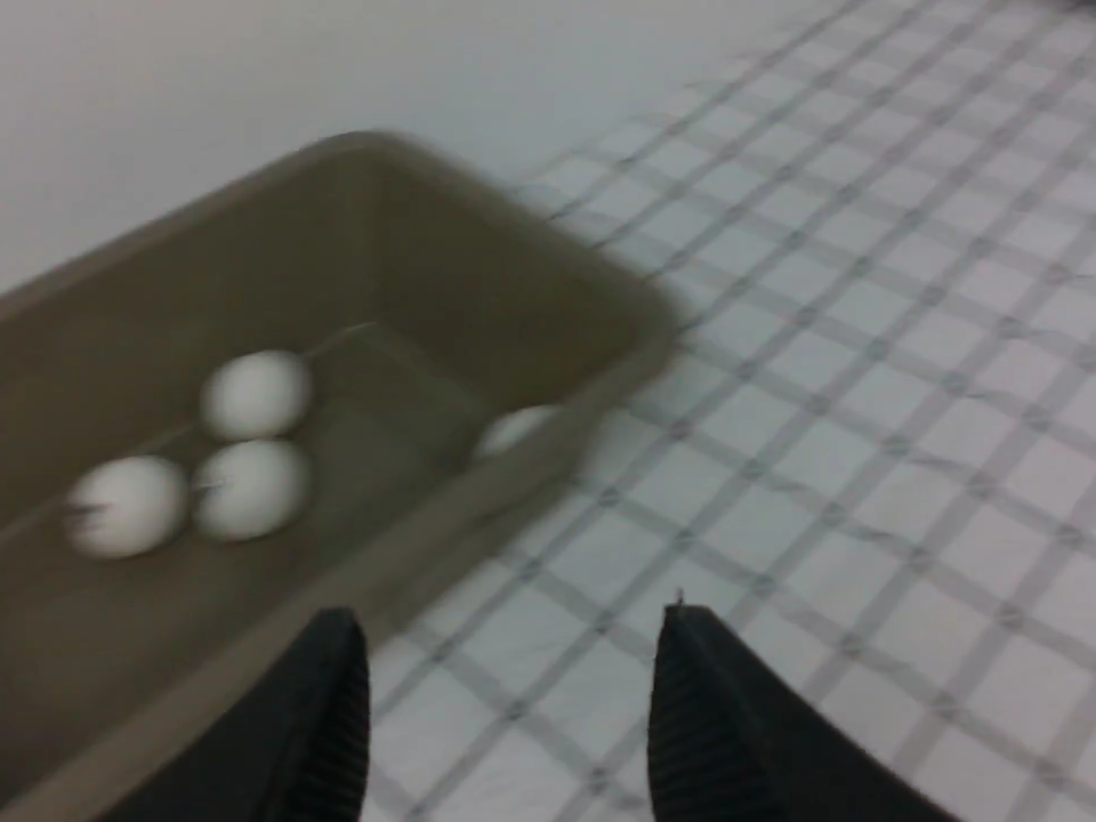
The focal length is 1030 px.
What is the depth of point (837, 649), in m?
0.38
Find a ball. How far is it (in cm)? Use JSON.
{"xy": [129, 498], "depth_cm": 42.4}
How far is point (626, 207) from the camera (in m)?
0.59
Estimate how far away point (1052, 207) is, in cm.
53.4
